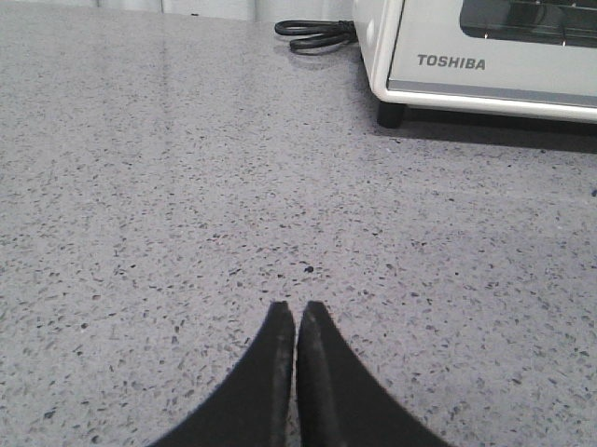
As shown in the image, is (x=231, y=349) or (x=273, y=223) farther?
(x=273, y=223)

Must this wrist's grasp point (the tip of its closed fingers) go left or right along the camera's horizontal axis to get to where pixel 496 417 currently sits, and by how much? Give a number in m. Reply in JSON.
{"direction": "right", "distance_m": 0.062}

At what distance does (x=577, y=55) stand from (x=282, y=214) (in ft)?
0.642

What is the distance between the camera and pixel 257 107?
34.0 centimetres

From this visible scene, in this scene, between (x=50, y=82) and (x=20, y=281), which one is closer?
(x=20, y=281)

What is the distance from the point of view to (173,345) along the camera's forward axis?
0.162 meters

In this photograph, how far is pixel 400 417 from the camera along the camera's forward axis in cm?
6.7

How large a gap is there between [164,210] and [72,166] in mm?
70

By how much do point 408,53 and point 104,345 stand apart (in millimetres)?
226

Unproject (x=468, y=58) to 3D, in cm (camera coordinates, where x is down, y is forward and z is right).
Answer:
(-8.7, 27.4, 10.1)

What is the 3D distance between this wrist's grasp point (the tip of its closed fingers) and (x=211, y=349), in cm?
5.7

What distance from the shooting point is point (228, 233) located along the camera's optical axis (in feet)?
0.707

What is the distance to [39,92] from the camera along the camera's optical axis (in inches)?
13.24

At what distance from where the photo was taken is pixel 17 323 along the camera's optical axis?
167mm

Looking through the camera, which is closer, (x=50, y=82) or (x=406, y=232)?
(x=406, y=232)

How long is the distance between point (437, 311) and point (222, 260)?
0.300 ft

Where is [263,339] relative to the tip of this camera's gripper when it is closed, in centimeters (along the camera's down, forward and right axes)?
(-0.6, -2.5, -0.7)

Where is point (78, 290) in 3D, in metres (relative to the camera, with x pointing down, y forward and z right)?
(0.033, 0.182, -0.086)

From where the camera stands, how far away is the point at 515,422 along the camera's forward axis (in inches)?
5.68

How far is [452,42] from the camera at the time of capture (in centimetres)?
27.0

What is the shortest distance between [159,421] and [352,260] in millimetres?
100

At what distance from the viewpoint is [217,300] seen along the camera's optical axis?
0.180 m

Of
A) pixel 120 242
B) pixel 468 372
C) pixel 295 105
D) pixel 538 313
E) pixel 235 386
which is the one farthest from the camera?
pixel 295 105

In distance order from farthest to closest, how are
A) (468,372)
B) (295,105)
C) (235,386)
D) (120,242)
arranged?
(295,105), (120,242), (468,372), (235,386)

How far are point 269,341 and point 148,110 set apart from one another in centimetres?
26.9

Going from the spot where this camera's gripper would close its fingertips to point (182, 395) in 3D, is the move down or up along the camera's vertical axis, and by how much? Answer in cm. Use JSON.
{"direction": "down", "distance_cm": 2.7}

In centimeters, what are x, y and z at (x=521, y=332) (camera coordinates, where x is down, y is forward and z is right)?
(4.8, 17.4, 8.4)
